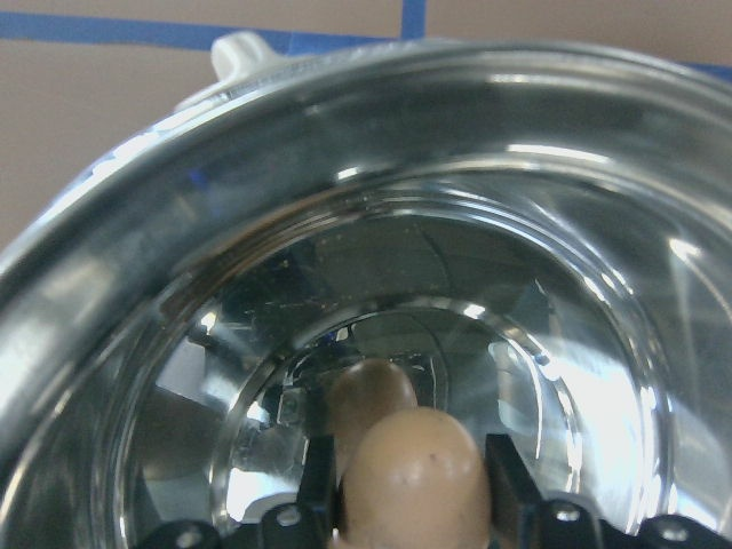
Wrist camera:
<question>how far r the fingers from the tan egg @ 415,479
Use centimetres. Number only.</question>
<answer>2.3</answer>
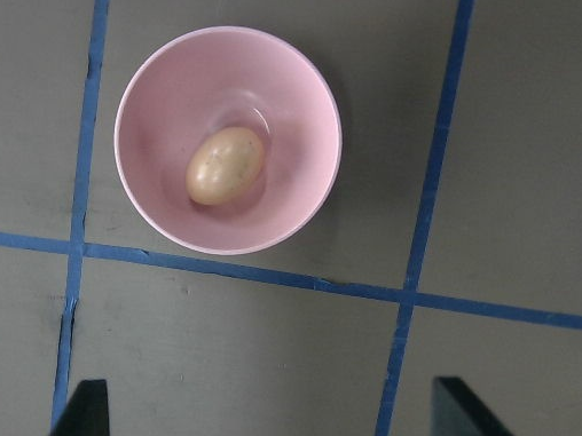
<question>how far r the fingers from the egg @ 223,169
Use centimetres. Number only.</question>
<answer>19.5</answer>
